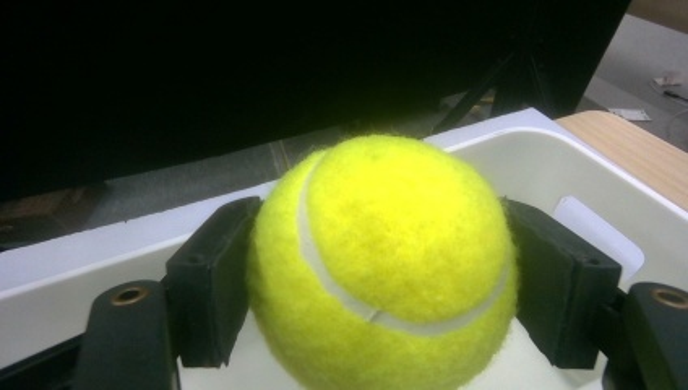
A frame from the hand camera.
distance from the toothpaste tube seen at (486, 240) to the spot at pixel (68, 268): Not in frame.
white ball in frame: NO.
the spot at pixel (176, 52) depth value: 33 inches.
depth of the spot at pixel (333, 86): 42 inches.
